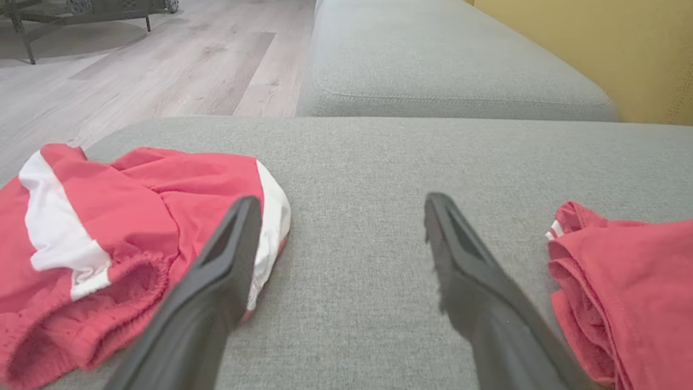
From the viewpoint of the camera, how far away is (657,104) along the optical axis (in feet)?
2.175

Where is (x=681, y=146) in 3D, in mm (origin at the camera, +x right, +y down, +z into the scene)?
(372, -53, 460)

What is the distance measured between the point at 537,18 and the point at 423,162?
0.840 meters

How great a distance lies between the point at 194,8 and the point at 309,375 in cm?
293.9

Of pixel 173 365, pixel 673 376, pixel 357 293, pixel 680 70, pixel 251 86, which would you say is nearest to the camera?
pixel 173 365

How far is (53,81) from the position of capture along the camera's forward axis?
1.494 meters

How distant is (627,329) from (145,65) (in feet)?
6.201

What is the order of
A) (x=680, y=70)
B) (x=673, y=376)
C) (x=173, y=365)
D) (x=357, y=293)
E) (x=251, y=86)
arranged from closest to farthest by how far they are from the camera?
(x=173, y=365) → (x=673, y=376) → (x=357, y=293) → (x=680, y=70) → (x=251, y=86)

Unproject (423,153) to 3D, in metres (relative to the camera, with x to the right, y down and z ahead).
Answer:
(0.076, -0.042, 0.419)

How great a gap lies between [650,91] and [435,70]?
0.349 metres

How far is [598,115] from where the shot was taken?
2.310ft

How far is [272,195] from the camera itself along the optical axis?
0.308 meters

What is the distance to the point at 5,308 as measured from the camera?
249 millimetres

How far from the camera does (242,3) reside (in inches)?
112.27

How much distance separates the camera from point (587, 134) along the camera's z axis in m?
0.469

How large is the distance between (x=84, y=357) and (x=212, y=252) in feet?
0.605

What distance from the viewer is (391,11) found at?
1067mm

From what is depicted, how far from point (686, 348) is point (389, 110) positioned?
1.672 ft

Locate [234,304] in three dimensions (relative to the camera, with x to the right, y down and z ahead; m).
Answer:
(-0.022, 0.021, 0.084)

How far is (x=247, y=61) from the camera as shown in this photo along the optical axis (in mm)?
1769

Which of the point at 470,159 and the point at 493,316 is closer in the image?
the point at 493,316

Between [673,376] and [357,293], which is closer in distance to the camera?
[673,376]

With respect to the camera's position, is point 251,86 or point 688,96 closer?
point 688,96
